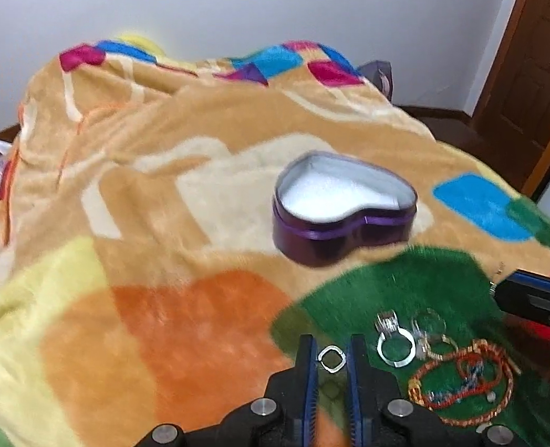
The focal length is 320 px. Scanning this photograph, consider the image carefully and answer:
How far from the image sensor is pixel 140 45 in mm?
1136

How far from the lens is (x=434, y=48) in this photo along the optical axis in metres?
1.543

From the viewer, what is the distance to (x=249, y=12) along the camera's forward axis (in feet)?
3.979

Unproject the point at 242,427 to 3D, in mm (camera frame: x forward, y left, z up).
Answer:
(68, 10, -49)

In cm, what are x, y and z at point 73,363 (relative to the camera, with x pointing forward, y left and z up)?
(10.8, 8.8, -5.3)

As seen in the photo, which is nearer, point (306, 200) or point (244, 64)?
point (306, 200)

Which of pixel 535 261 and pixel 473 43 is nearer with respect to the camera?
pixel 535 261

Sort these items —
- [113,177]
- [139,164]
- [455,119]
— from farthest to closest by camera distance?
[455,119]
[139,164]
[113,177]

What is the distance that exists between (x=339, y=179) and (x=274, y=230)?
0.258 ft

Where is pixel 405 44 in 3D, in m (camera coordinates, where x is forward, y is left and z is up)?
(1.497, -0.665, 1.022)

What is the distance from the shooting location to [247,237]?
22.3 centimetres

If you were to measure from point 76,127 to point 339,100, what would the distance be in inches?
19.68

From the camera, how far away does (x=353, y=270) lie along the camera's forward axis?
200mm

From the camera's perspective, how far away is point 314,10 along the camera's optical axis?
1.272 meters

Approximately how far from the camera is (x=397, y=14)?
135.6 cm

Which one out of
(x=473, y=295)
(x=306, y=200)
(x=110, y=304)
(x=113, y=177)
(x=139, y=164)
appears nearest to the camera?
(x=110, y=304)

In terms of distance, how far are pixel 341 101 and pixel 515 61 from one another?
1.693 metres

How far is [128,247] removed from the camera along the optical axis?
0.173 meters

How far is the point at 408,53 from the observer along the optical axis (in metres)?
1.540

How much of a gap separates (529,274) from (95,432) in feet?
0.710

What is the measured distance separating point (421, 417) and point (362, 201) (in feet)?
0.588

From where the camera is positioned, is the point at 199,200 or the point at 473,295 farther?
the point at 199,200

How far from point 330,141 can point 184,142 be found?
147mm
